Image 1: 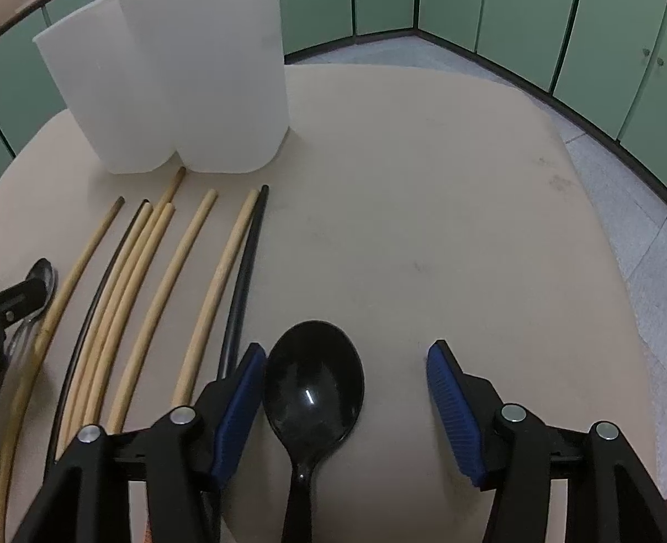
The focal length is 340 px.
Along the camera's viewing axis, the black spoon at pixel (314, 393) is 10.5 centimeters out.
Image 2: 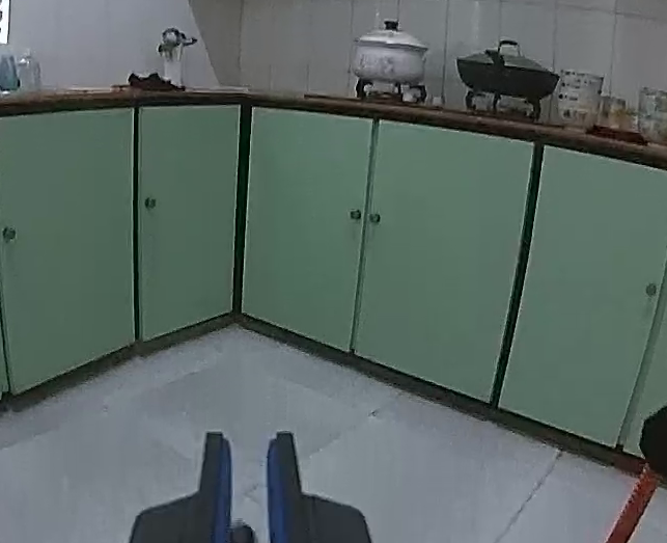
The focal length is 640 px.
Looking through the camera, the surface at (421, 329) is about 172.3 centimeters away.
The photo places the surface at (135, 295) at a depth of 174.0 centimeters.
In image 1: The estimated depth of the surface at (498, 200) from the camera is 16.3 centimeters.
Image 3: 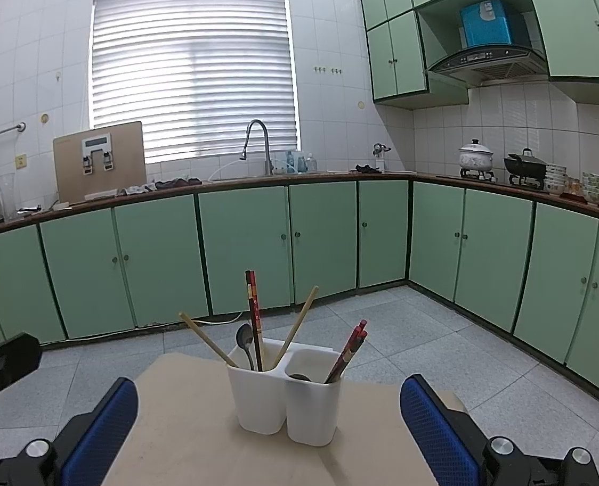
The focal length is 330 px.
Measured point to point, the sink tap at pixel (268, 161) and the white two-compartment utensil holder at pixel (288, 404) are 188.5 centimeters apart.
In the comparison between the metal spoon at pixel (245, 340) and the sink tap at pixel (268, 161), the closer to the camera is the metal spoon.
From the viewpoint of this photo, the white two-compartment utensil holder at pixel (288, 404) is 36.9 centimeters away.
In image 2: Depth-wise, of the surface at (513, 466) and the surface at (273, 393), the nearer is the surface at (513, 466).
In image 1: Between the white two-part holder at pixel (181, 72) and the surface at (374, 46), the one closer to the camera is the white two-part holder at pixel (181, 72).
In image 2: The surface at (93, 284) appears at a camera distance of 159.3 centimeters.
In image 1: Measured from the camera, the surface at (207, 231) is 16.4 centimeters away.
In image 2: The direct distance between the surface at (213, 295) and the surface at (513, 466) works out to 107.5 centimeters.
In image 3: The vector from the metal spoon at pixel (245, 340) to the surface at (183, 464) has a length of 19.2 centimeters.
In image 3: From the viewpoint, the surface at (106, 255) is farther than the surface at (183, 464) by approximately 110.7 centimeters.
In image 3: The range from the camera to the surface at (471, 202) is 161.2 centimeters.
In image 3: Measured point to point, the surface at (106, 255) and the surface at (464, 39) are 276.3 centimeters apart.
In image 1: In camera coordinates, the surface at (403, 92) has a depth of 23.1 centimeters.
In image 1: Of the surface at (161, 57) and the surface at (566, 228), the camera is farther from the surface at (566, 228).
